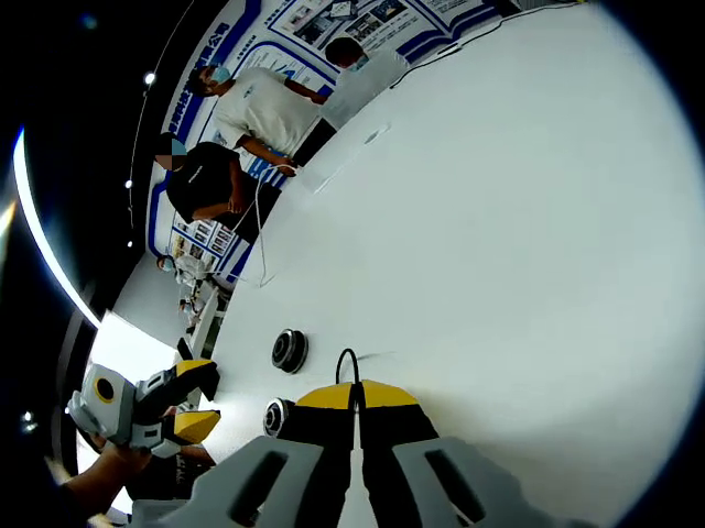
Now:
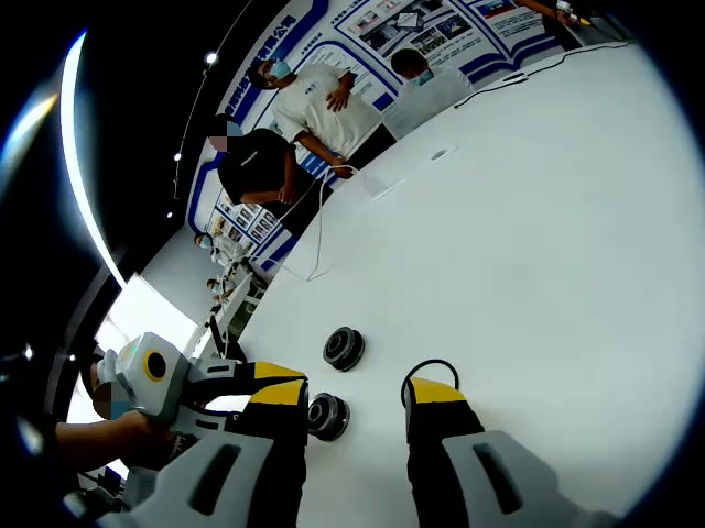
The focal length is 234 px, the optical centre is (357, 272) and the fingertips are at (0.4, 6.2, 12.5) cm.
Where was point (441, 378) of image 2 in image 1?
[389, 380]
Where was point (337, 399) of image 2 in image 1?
[288, 403]
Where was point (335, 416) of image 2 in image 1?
[285, 420]
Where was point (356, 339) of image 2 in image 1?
[297, 339]
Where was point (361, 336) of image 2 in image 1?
[303, 335]
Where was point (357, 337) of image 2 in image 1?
[298, 337]
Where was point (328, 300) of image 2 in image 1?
[277, 304]
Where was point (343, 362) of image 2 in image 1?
[289, 364]
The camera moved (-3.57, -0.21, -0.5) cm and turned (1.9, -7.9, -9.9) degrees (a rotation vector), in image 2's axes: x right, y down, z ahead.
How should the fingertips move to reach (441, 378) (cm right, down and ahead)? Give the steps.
In image 1: (389, 380)
Lens distortion: too large to triangulate
Depth ≈ 13.6 cm
Right of the camera ≈ 5.5 cm
Down from the camera ≈ 7.0 cm
From the fingertips = (right, down, depth) - fingertips = (5.5, 7.0, 13.6) - (0.4, 6.2, 12.5) = (5.1, 0.8, 1.1) cm
Would the fingertips close on that exact spot? no
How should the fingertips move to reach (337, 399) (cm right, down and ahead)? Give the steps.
In image 1: (288, 403)
Lens distortion: too large to triangulate
Depth ≈ 17.3 cm
Right of the camera ≈ -1.6 cm
Down from the camera ≈ 10.6 cm
From the fingertips = (right, down, depth) - fingertips = (-1.6, 10.6, 17.3) - (0.4, 6.2, 12.5) = (-2.0, 4.4, 4.8) cm
Would the fingertips close on that exact spot? no
